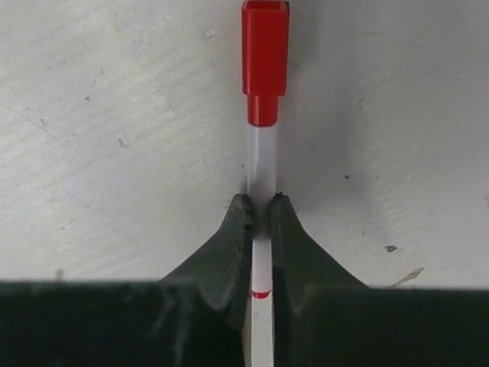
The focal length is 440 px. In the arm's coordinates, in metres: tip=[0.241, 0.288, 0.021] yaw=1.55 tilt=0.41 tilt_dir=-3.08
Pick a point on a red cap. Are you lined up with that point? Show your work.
Red cap: at (264, 18)
Spot straight below the gripper: (264, 201)
Error right in the image ≈ 0.002 m
Error up in the image ≈ 0.063 m
Image right, in the arm's axes = (cos(yaw), sin(yaw)) = (cos(1.55), sin(1.55)) = (0.021, 1.000)
Image up, in the arm's axes = (-sin(yaw), cos(yaw)) = (-1.000, 0.021)
Move = error right × image right + error up × image up = 0.002 × (0.021, 1.000) + 0.063 × (-1.000, 0.021) = (-0.063, 0.003) m
Goal = tip + move = (0.241, 0.288) + (-0.063, 0.003) = (0.178, 0.291) m
Distance to move = √((-0.063)² + 0.003²) = 0.063 m
Lined up (within 0.02 m)? 0.063 ≥ 0.02, so no
